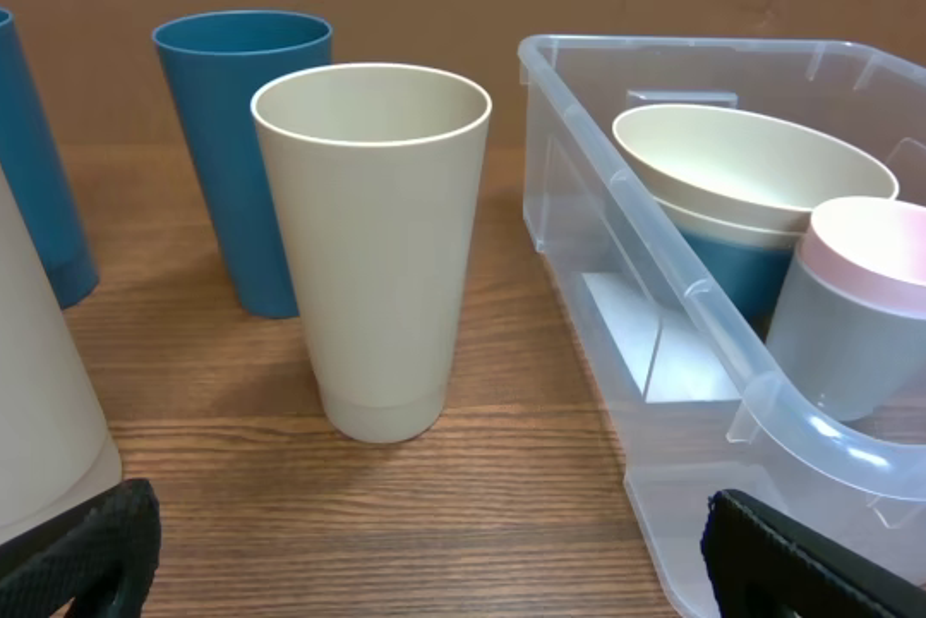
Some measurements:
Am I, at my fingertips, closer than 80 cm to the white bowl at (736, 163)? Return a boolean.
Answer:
True
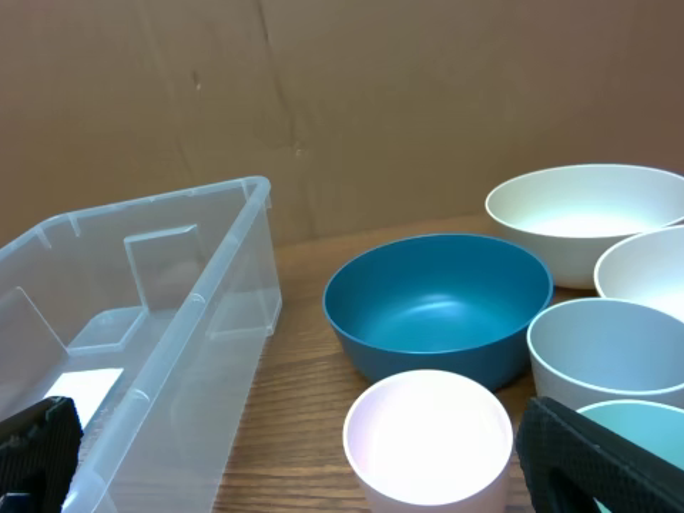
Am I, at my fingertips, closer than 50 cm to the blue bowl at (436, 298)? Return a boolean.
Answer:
True
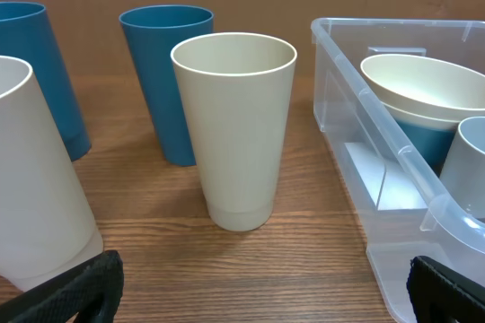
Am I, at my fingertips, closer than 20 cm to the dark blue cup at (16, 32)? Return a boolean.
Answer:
False
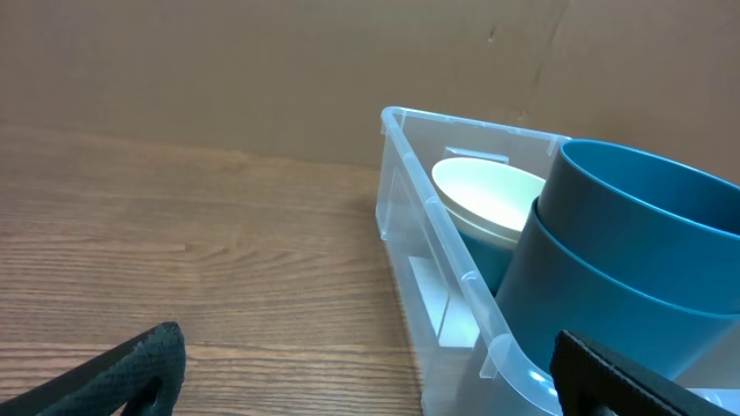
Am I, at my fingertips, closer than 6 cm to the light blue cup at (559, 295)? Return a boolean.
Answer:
False
